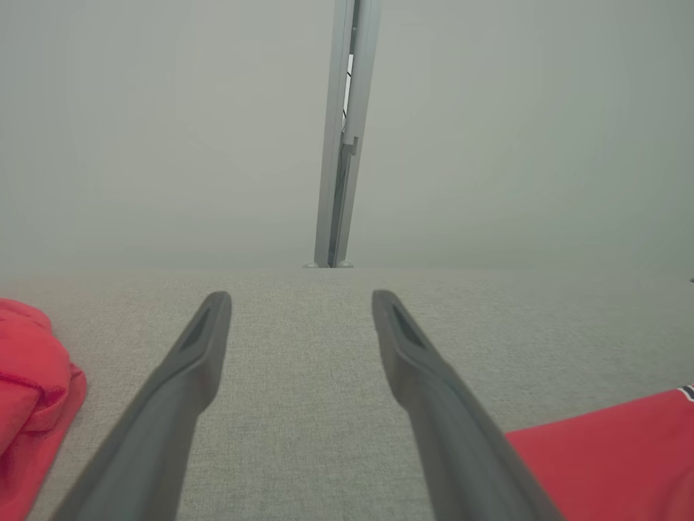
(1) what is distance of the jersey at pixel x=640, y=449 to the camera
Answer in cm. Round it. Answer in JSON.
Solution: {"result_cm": 25}
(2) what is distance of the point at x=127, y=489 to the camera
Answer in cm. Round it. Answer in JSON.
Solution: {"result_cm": 5}
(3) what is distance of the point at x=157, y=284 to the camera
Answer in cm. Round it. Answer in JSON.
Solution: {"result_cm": 39}
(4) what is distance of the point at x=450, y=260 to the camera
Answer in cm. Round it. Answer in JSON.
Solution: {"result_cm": 85}
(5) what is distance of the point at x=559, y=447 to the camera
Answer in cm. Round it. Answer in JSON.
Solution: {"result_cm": 24}
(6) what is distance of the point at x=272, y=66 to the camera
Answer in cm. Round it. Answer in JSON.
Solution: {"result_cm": 58}
